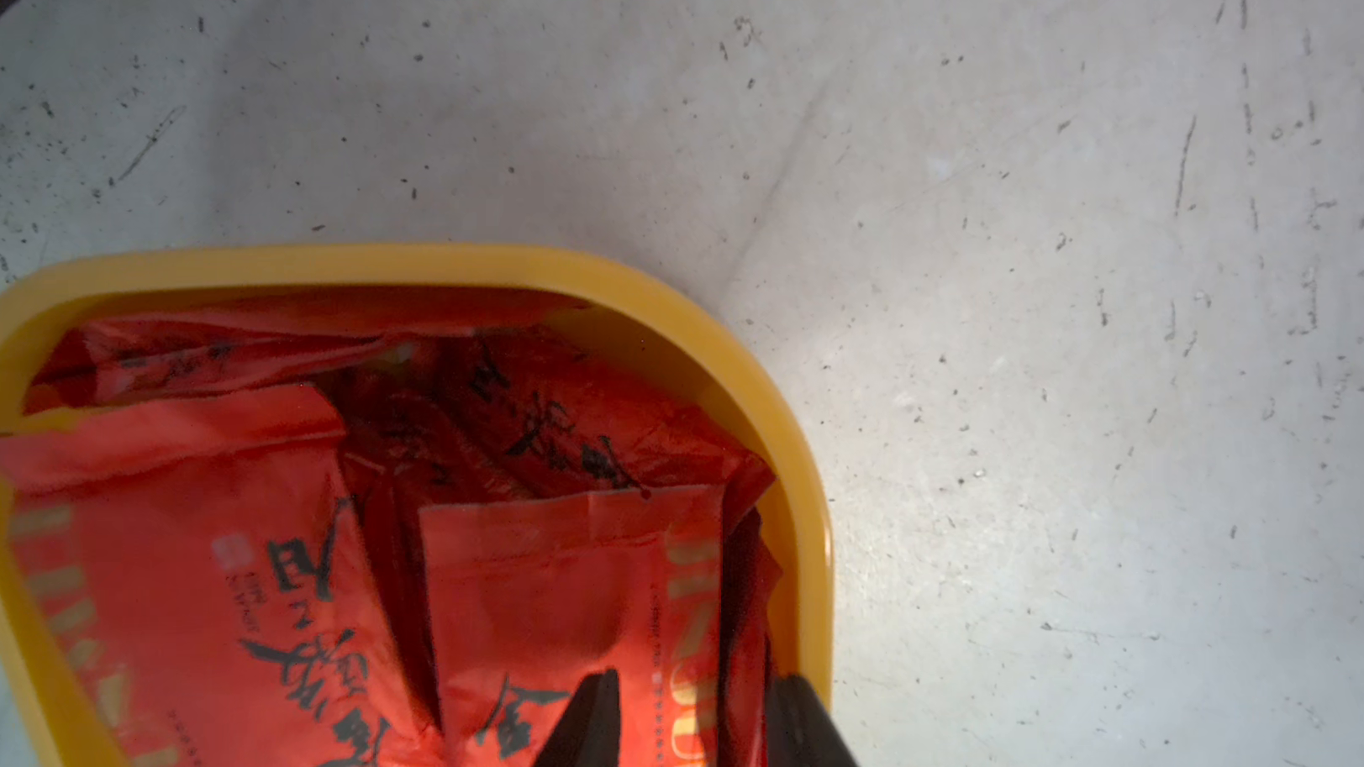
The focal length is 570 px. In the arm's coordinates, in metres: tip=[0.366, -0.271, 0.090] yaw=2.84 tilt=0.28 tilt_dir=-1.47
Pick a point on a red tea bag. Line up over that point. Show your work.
Red tea bag: at (257, 339)
Where the gripper would land: (710, 644)
Offset right in the picture: about -0.073 m
Offset up in the picture: about 0.057 m
Picture right, in the arm's axes = (cos(yaw), sin(yaw)) = (cos(2.84), sin(2.84)) = (-0.955, 0.297)
Picture up, in the arm's axes = (-sin(yaw), cos(yaw)) = (-0.297, -0.955)
Move = offset right * picture right + offset up * picture up = -0.073 * (-0.955, 0.297) + 0.057 * (-0.297, -0.955) = (0.053, -0.076) m
New position = tip + move = (0.366, -0.271) + (0.053, -0.076) = (0.419, -0.347) m
Length of the move = sqrt(0.053^2 + (-0.076)^2) = 0.093 m
Lined up before moving (within 0.02 m)? 0.093 >= 0.02, so no
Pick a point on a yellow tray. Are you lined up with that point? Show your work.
Yellow tray: at (61, 301)
Where the gripper would land: (710, 644)
Offset right in the picture: about -0.103 m
Offset up in the picture: about 0.063 m
Picture right, in the arm's axes = (cos(yaw), sin(yaw)) = (cos(2.84), sin(2.84)) = (-0.955, 0.297)
Picture up, in the arm's axes = (-sin(yaw), cos(yaw)) = (-0.297, -0.955)
Move = offset right * picture right + offset up * picture up = -0.103 * (-0.955, 0.297) + 0.063 * (-0.297, -0.955) = (0.080, -0.091) m
New position = tip + move = (0.366, -0.271) + (0.080, -0.091) = (0.446, -0.362) m
Length of the move = sqrt(0.080^2 + (-0.091)^2) = 0.121 m
Lined up (within 0.02 m)? 0.121 >= 0.02, so no
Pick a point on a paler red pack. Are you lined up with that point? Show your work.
Paler red pack: at (185, 538)
Where the gripper would land: (710, 644)
Offset right in the picture: about -0.085 m
Offset up in the picture: about 0.027 m
Picture right, in the arm's axes = (cos(yaw), sin(yaw)) = (cos(2.84), sin(2.84)) = (-0.955, 0.297)
Picture up, in the arm's axes = (-sin(yaw), cos(yaw)) = (-0.297, -0.955)
Move = offset right * picture right + offset up * picture up = -0.085 * (-0.955, 0.297) + 0.027 * (-0.297, -0.955) = (0.073, -0.051) m
New position = tip + move = (0.366, -0.271) + (0.073, -0.051) = (0.439, -0.322) m
Length of the move = sqrt(0.073^2 + (-0.051)^2) = 0.089 m
Lined up (within 0.02 m)? 0.089 >= 0.02, so no
